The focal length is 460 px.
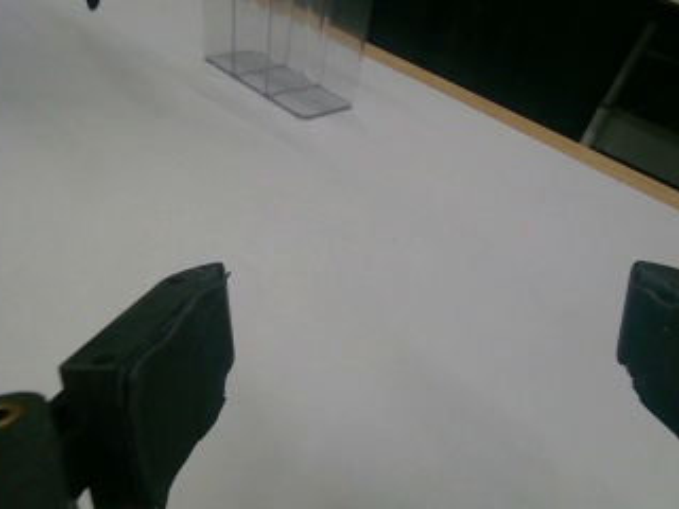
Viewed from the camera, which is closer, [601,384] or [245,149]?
[601,384]

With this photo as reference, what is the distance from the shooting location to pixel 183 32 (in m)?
0.442

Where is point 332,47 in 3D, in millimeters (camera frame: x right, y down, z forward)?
(-4, -147, 328)

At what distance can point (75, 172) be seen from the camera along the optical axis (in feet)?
0.834

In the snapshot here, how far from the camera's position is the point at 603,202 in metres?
0.339

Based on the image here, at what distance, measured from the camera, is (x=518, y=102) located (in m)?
1.583

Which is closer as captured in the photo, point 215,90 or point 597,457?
point 597,457

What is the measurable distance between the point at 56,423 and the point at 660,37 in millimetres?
1729

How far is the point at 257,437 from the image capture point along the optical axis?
0.161 metres

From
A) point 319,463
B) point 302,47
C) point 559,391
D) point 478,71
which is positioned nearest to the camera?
point 319,463

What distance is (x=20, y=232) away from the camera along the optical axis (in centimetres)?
21.6

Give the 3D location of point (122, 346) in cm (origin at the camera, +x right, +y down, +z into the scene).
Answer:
(-2.9, 1.3, 6.6)

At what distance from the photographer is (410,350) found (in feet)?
0.659

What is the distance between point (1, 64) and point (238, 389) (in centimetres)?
29.9

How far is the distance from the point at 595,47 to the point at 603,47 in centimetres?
2.5

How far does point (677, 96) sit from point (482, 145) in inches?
56.14

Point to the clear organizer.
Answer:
(285, 54)

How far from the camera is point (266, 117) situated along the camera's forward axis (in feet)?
1.123
